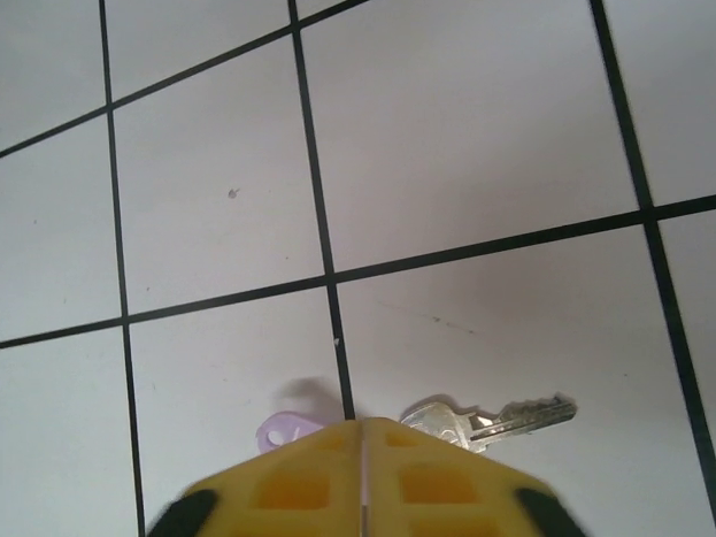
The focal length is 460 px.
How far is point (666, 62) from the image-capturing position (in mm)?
130

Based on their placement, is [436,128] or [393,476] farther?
[436,128]

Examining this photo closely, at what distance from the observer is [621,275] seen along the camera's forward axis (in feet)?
0.42

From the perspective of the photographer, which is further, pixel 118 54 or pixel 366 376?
pixel 118 54

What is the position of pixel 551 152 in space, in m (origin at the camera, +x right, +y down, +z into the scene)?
(0.059, -0.035, 0.139)

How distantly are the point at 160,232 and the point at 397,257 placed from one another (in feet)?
0.35

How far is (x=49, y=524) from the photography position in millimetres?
202

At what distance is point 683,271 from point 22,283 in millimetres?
275

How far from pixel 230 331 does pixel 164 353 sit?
34mm

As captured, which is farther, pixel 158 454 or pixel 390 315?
pixel 158 454

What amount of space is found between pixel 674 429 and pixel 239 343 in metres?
0.14

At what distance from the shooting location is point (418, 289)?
0.493 ft

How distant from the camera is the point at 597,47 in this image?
0.449 ft

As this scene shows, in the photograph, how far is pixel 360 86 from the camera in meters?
0.17

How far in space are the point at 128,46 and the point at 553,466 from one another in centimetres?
24.3

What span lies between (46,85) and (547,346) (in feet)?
0.86

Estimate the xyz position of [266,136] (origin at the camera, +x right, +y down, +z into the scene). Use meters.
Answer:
(-0.036, -0.052, 0.177)

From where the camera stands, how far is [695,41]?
0.13 m

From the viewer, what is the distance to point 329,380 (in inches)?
6.25

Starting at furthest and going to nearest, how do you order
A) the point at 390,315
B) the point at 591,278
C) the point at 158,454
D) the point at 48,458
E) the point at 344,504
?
the point at 48,458
the point at 158,454
the point at 390,315
the point at 591,278
the point at 344,504

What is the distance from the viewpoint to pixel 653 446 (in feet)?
0.40

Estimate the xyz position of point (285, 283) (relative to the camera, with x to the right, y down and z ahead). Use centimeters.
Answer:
(-2.7, 0.6, 16.9)

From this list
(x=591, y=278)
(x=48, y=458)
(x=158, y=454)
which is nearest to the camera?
(x=591, y=278)
